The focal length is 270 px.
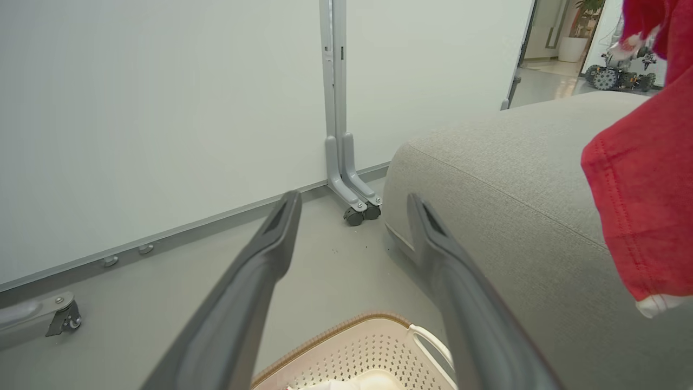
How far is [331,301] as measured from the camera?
61.3 cm

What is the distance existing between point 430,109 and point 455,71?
0.18 m

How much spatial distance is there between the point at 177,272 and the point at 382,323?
1.862 ft

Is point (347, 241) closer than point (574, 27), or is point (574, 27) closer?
point (347, 241)

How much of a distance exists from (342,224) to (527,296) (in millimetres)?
545

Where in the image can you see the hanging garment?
[644,216]

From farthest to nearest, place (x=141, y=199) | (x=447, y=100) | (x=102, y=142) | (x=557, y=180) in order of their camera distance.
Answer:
1. (x=447, y=100)
2. (x=141, y=199)
3. (x=102, y=142)
4. (x=557, y=180)

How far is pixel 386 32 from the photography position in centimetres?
80.5

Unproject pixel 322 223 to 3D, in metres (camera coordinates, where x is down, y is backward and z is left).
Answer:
(0.119, -0.850, 0.077)

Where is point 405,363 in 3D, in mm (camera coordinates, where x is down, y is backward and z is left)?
(297, -437, -100)

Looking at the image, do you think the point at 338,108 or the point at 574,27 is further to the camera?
the point at 574,27

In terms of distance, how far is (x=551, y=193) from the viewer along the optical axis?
0.38m

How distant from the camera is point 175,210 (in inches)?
27.39

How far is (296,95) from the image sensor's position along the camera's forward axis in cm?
74.4

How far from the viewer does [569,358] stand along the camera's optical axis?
13.38 inches

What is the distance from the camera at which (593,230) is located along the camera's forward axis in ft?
1.07

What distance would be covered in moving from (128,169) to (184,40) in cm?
31.8

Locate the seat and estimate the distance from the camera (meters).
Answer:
[514, 190], 0.403 meters

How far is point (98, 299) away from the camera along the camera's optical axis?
611 millimetres
